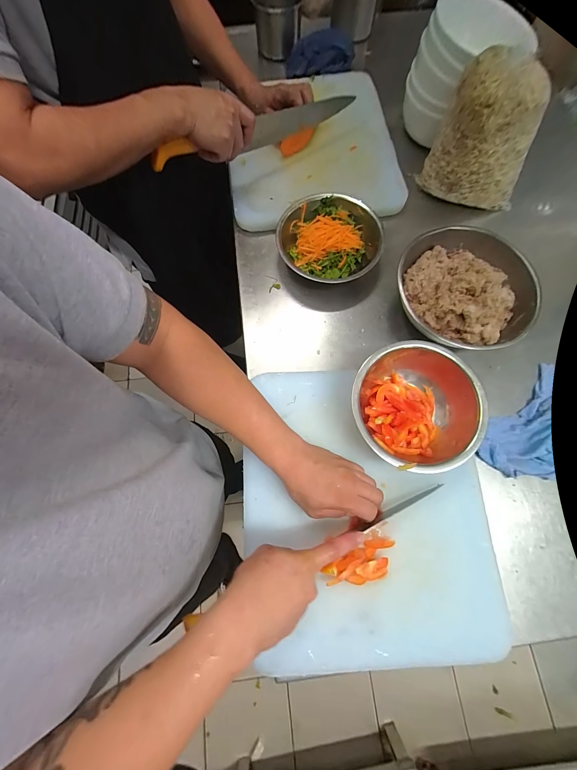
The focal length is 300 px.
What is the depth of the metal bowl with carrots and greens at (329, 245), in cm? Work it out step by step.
Edge pixels: (276, 239), (383, 239)
True span ≈ 19.6 cm
Apparent span = 383 − 276 = 107 px
Distance from the camera = focal length × true span ÷ apparent span = 300 × 19.6 ÷ 107 = 55.0 cm
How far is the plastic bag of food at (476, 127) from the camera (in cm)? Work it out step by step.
Edge pixels: (519, 49), (457, 205)
True span ≈ 29.0 cm
Apparent span = √((519 − 457)² + (205 − 49)²) = 168 px
Distance from the camera = focal length × true span ÷ apparent span = 300 × 29.0 ÷ 168 = 51.8 cm
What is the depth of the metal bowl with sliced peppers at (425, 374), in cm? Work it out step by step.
Edge pixels: (351, 406), (488, 406)
True span ≈ 19.2 cm
Apparent span = 488 − 351 = 137 px
Distance from the camera = focal length × true span ÷ apparent span = 300 × 19.2 ÷ 137 = 42.0 cm
